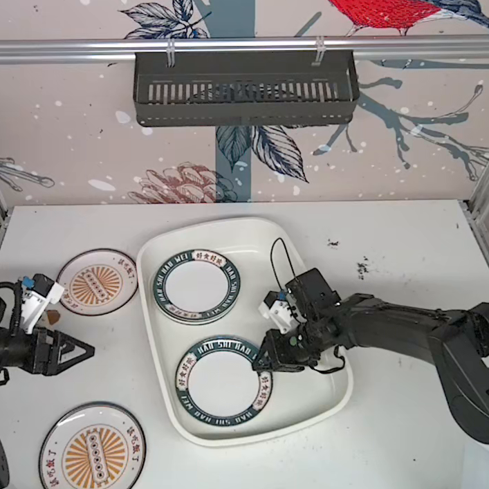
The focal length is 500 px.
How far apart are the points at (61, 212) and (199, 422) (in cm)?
63.6
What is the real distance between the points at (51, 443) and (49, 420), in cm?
4.5
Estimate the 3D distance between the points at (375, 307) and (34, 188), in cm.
88.2
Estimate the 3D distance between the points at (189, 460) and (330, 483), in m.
0.24
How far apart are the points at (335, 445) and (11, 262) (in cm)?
76.8
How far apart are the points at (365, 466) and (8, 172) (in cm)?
99.6
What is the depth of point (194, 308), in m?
1.02
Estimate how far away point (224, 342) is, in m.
0.98
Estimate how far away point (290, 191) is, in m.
1.25
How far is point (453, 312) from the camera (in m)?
0.59
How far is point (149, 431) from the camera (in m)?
0.90
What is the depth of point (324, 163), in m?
1.19
